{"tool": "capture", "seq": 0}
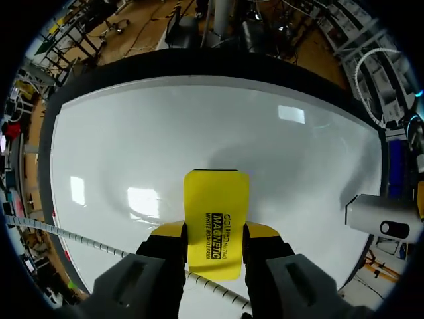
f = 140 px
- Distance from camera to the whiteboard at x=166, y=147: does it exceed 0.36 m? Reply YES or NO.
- NO
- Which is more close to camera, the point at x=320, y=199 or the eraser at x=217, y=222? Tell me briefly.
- The eraser at x=217, y=222.
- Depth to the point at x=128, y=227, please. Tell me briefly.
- Close to 0.153 m.
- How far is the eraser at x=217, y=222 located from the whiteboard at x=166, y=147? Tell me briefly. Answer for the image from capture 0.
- 0.108 m or so.
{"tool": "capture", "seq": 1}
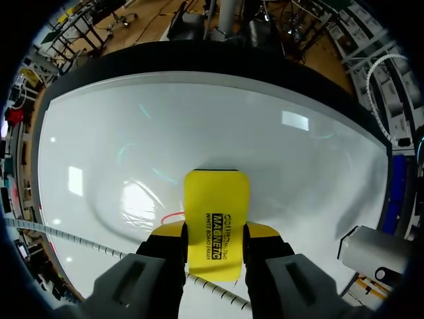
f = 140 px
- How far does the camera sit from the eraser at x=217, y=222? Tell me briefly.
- About 0.092 m.
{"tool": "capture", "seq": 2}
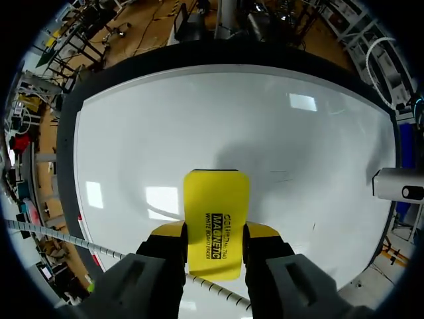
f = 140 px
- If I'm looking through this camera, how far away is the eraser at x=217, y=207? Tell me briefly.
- Roughly 0.093 m from the viewpoint.
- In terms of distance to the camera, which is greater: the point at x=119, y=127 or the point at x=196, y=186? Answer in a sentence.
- It would be the point at x=119, y=127.
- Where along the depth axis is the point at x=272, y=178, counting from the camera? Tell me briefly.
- Estimated at 0.164 m.
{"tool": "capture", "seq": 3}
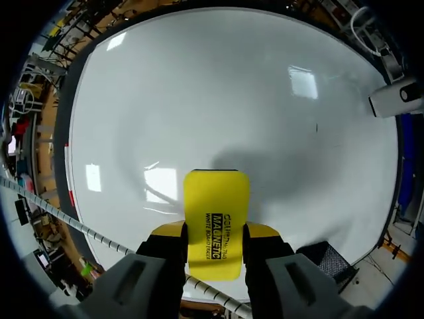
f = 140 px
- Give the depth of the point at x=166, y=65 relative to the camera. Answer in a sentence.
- The camera is 0.151 m from the point at x=166, y=65.
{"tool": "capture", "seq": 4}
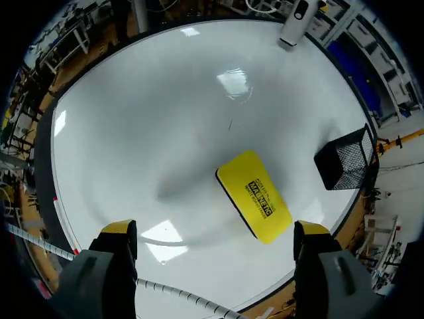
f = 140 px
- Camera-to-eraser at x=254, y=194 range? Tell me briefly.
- Looks like 0.145 m.
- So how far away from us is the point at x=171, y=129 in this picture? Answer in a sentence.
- It's 0.173 m away.
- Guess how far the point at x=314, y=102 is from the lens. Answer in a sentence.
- The point at x=314, y=102 sits about 0.215 m away.
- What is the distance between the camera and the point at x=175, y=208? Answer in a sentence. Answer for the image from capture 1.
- The point at x=175, y=208 sits about 0.126 m away.
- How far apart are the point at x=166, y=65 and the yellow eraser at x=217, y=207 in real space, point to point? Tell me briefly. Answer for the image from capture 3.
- Close to 0.187 m.
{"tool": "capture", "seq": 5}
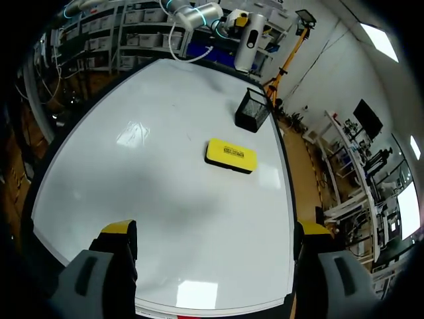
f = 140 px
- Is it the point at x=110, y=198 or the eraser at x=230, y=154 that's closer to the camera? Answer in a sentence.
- The closer one is the point at x=110, y=198.
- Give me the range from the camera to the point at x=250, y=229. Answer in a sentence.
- It's roughly 0.234 m from the lens.
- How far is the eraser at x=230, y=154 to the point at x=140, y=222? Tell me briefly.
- ~0.213 m
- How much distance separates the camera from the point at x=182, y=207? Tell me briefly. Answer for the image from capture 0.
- Looks like 0.158 m.
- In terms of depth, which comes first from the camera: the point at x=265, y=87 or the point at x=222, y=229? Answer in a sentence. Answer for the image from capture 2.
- It's the point at x=222, y=229.
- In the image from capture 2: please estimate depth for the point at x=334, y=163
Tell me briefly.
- 0.158 m or so.
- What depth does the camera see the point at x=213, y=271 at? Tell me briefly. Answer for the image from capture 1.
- 0.090 m from the camera.
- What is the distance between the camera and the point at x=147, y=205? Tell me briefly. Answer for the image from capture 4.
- 0.154 m, roughly.
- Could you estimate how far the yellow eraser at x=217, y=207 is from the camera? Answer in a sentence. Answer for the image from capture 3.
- That's 0.093 m.
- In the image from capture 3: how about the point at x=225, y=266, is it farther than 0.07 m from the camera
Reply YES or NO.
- YES
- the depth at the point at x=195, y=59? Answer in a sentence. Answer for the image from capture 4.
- That's 0.199 m.
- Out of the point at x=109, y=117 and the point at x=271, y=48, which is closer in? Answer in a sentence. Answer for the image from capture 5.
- It's the point at x=109, y=117.
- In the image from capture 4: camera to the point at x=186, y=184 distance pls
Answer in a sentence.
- Its depth is about 0.164 m.
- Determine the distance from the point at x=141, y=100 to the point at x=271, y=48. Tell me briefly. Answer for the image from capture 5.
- Around 1.890 m, point to point.
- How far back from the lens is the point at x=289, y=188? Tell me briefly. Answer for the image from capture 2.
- About 0.163 m from the camera.
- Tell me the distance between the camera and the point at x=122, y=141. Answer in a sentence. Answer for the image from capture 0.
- Its depth is about 0.156 m.
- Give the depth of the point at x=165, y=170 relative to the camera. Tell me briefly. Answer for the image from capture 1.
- Close to 0.126 m.
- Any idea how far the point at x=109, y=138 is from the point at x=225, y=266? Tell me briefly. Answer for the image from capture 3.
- Best guess: 0.217 m.
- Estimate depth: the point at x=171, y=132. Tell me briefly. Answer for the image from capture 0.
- Roughly 0.159 m from the viewpoint.
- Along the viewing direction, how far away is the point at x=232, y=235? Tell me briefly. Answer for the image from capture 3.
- Roughly 0.091 m from the viewpoint.
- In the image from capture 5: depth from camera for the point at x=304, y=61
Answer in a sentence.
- I'd estimate 1.580 m.
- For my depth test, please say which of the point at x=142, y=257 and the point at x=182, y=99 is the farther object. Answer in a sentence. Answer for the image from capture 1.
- The point at x=182, y=99 is further.
